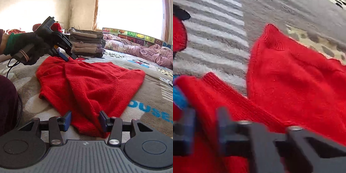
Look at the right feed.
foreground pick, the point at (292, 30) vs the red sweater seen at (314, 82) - the red sweater seen at (314, 82)
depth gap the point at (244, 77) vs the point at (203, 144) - 9 centimetres
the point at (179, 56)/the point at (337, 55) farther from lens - the point at (337, 55)
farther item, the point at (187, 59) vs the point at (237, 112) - the point at (187, 59)
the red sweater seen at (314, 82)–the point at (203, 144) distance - 18 centimetres
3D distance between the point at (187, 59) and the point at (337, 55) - 29 centimetres
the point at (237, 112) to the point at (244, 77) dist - 6 centimetres
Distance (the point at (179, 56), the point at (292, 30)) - 22 centimetres
